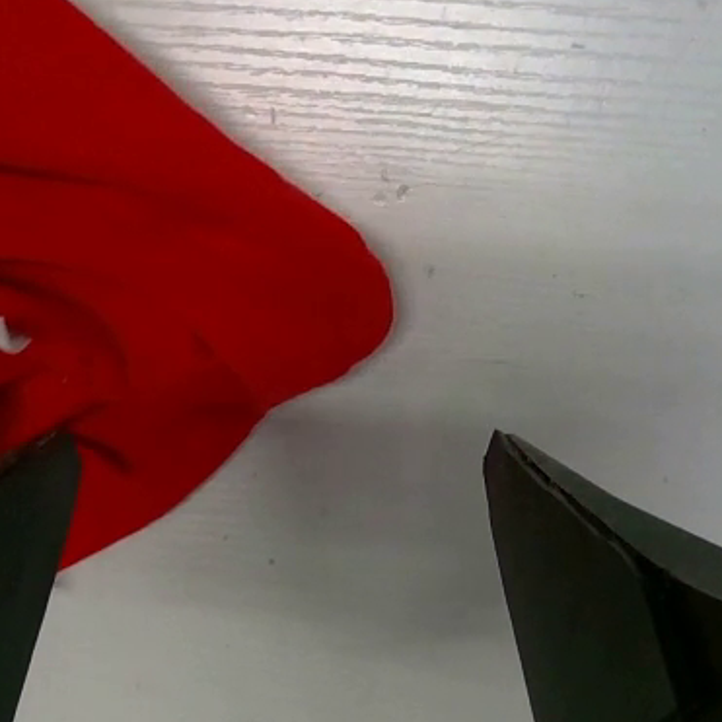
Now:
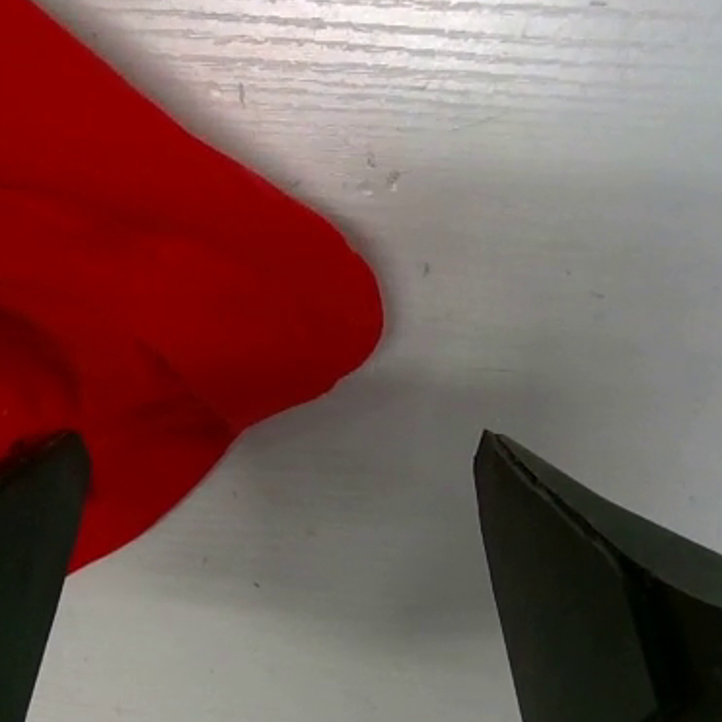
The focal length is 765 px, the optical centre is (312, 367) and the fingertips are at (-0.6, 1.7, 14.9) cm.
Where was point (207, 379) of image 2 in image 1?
[241, 357]
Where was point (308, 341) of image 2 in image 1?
[329, 328]
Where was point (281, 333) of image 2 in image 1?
[305, 319]
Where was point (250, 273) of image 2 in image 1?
[280, 265]
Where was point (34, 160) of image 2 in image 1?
[104, 161]
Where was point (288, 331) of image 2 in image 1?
[312, 318]
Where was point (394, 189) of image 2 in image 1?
[403, 201]
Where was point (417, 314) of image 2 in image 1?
[423, 311]
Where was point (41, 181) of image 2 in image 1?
[109, 180]
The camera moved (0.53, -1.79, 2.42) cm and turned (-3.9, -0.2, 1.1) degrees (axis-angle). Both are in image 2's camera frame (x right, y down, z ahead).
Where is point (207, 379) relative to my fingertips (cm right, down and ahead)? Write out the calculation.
In image 1: (241, 357)
Lens distortion: small
With the camera's turn undone = (241, 357) rotated by (3.9, 0.2, -1.1) degrees = (243, 306)
Disparity in y = 306 - 379 = -73 px
Pixels from centre = 306 - 367 = -61 px
Depth = (focal length * move down - pixels from centre * move ahead) / disparity = (765 * (-1.79) - (-61) * 2.42) / (-73) = (-1369.35 - (-147.62)) / (-73) = -1221.73 / (-73) = 16.7 cm
Right of the camera = (x - centre x) * depth / focal length = (207 - 312) * 16.7 / 765 = -2.3 cm
Down from the camera = (y - centre y) * depth / focal length = (379 - 367) * 16.7 / 765 = 0.3 cm
From the fingertips = (right, down, depth) - fingertips = (-2.3, 0.3, 16.7) - (-0.6, 1.7, 14.9) = (-1.7, -1.4, 1.8) cm
Would the fingertips close on that exact spot? no
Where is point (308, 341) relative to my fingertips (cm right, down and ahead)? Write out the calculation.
In image 1: (329, 328)
Lens distortion: small
With the camera's turn undone = (329, 328) rotated by (3.9, 0.2, -1.1) degrees = (331, 275)
Disparity in y = 275 - 341 = -66 px
Pixels from centre = 275 - 367 = -92 px
Depth = (focal length * move down - pixels from centre * move ahead) / disparity = (765 * (-1.79) - (-92) * 2.42) / (-66) = (-1369.35 - (-222.64)) / (-66) = -1146.71 / (-66) = 17.4 cm
Right of the camera = (x - centre x) * depth / focal length = (308 - 312) * 17.4 / 765 = -0.1 cm
Down from the camera = (y - centre y) * depth / focal length = (341 - 367) * 17.4 / 765 = -0.6 cm
From the fingertips = (right, down, depth) - fingertips = (-0.1, -0.6, 17.4) - (-0.6, 1.7, 14.9) = (0.5, -2.3, 2.5) cm
Would the fingertips close on that exact spot? no
